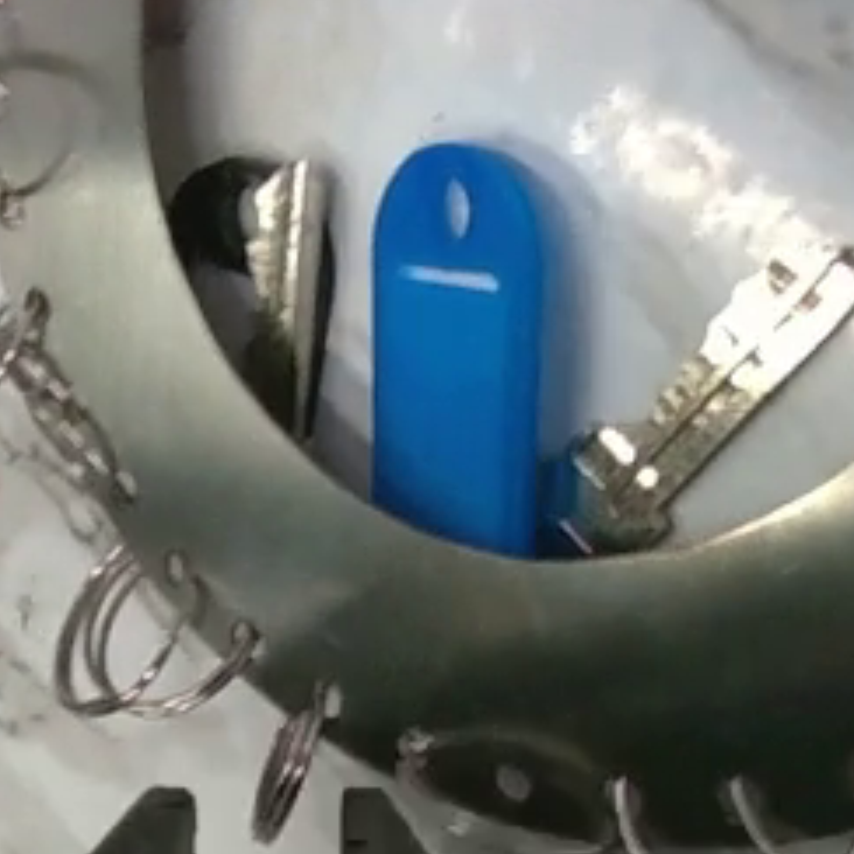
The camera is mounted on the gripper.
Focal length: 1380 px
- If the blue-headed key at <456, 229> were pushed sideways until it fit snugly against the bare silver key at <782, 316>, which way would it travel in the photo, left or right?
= right
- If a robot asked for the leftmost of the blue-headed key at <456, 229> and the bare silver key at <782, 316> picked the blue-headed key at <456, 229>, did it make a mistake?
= no
